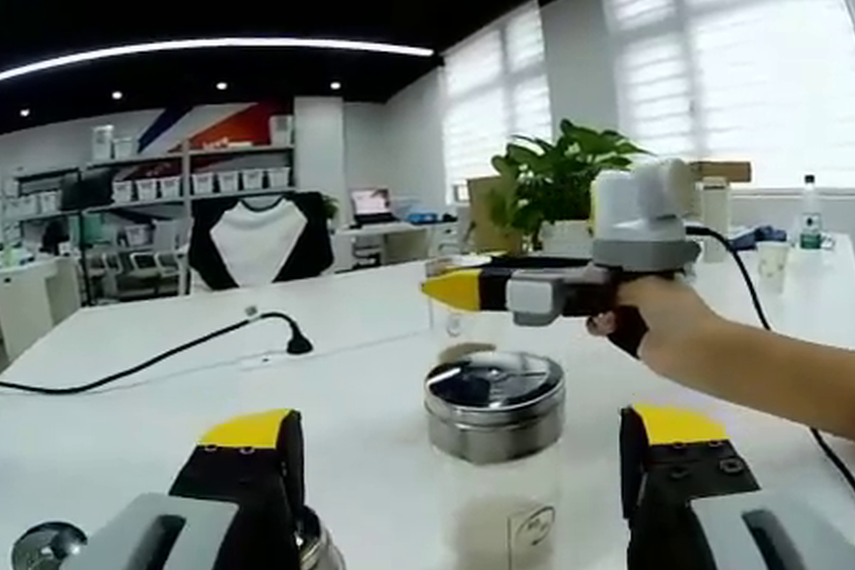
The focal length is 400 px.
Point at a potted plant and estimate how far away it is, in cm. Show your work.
Pixel: (548, 175)
Opposite edges: (524, 236), (582, 128)
Size in pixels = √((582 − 524)² + (236 − 128)²) = 123 px
Real size ≈ 29.0 cm
Distance = focal length × real size ÷ size in pixels = 400 × 29.0 ÷ 123 = 94.3 cm
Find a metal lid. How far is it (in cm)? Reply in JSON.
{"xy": [483, 388], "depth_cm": 13.5}
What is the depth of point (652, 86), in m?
2.272
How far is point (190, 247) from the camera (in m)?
1.019
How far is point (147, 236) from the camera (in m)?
3.690
